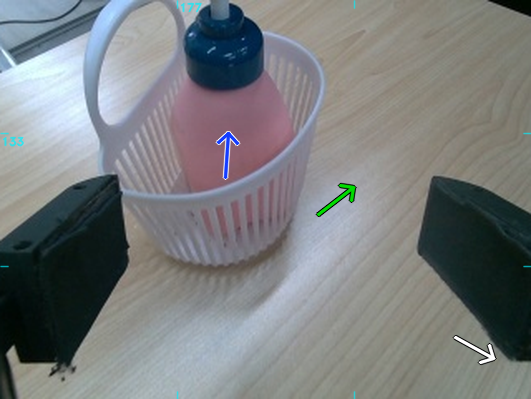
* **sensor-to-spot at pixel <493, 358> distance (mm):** 214
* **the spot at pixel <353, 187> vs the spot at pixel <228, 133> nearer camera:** spot at pixel <228, 133>
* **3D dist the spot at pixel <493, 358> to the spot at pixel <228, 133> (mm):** 199
